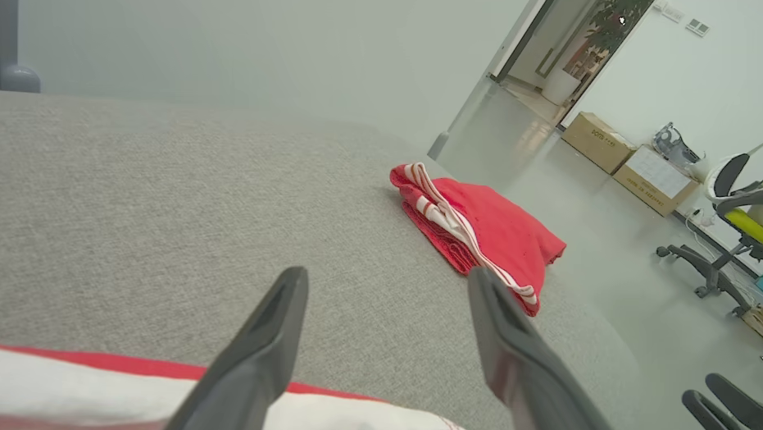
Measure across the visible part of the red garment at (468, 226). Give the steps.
Actual size ~ 16.1 cm
Opposite edges: (390, 178), (544, 273)
Size in the image = sqrt((544 - 390)**2 + (273 - 178)**2) = 181 px
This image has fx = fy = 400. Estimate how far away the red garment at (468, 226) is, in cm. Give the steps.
Depth = focal length * actual size / size in the image = 400 * 16.1 / 181 = 35.6 cm
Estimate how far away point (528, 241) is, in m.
0.380
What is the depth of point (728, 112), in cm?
279.3
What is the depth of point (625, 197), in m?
2.865
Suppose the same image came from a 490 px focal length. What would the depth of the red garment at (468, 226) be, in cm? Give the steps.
Depth = focal length * actual size / size in the image = 490 * 16.1 / 181 = 43.6 cm
